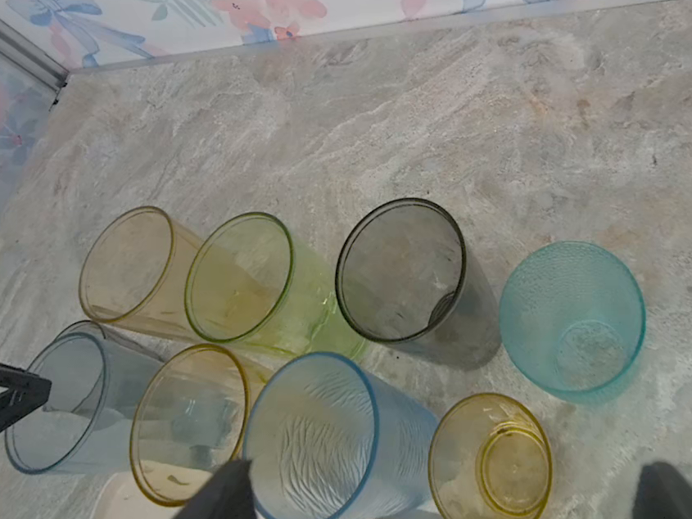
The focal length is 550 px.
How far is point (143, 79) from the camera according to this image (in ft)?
2.59

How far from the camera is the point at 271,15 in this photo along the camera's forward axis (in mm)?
675

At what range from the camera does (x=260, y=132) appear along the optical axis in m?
0.65

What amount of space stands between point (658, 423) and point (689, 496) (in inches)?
12.95

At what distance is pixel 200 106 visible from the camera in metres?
0.71

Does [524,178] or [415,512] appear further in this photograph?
[524,178]

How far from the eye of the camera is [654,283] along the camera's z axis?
38.3 centimetres

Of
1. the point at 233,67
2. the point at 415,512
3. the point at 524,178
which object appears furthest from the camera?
the point at 233,67

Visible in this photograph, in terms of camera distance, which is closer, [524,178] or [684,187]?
[684,187]

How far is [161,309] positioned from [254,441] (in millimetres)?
136

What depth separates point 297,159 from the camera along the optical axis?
0.60 m

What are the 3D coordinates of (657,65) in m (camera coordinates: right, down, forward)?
(0.277, -0.161, 0.435)

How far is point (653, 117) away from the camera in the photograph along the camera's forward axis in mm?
422

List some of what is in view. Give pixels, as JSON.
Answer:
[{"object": "blue tumbler", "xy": [76, 435]}]

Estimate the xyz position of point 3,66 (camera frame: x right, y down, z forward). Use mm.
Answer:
(-484, -269, 881)

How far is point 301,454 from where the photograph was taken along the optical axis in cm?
38.1

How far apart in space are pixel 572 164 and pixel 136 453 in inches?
14.58

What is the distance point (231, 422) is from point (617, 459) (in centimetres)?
26.4
